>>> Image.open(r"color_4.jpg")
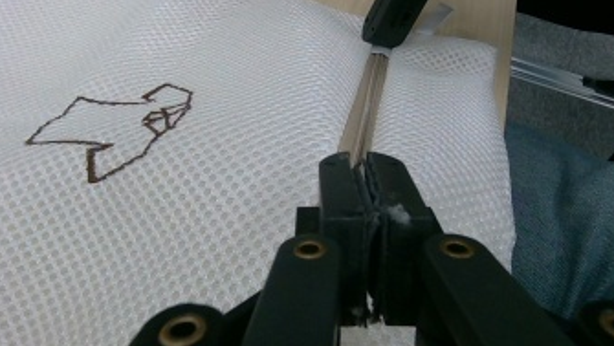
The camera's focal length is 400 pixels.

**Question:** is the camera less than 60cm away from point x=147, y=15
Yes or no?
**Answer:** Yes.

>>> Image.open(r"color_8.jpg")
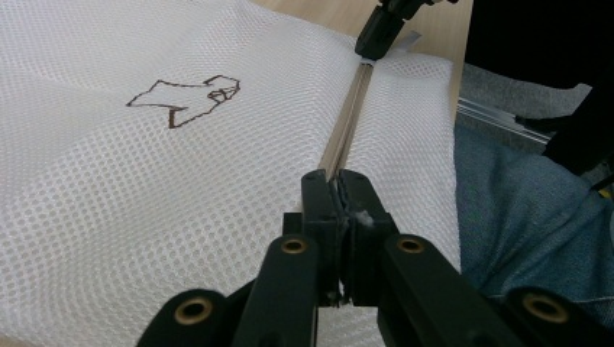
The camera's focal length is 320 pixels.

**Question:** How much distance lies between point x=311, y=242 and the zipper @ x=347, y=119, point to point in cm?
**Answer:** The Euclidean distance from point x=311, y=242 to the zipper @ x=347, y=119 measures 17.2cm.

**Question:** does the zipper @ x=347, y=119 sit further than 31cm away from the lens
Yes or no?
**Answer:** No.

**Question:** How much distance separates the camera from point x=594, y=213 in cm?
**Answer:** In camera coordinates, point x=594, y=213 has a depth of 28.7cm.

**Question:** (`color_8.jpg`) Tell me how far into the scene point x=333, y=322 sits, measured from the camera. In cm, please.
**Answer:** The camera is separated from point x=333, y=322 by 14.7cm.

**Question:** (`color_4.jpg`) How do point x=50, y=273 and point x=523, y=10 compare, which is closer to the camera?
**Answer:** Comparing point x=50, y=273 with point x=523, y=10, the nearer to the camera is point x=50, y=273.

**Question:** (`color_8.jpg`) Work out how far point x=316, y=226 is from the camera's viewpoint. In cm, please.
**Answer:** Looking through the camera, point x=316, y=226 is about 8.2cm away.

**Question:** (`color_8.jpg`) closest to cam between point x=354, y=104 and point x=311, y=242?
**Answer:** From the camera's viewpoint, the closer of point x=354, y=104 and point x=311, y=242 is point x=311, y=242.

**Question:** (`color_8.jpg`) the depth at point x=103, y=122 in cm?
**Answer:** From the lens, point x=103, y=122 is about 20.6cm away.

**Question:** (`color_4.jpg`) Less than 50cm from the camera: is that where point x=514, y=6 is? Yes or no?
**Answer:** Yes.

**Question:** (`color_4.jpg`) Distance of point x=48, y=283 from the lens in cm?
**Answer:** The estimated depth of point x=48, y=283 from the camera is 16.9cm.

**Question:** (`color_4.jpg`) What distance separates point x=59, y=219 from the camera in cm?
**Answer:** The distance from the camera to point x=59, y=219 is 18.2cm.

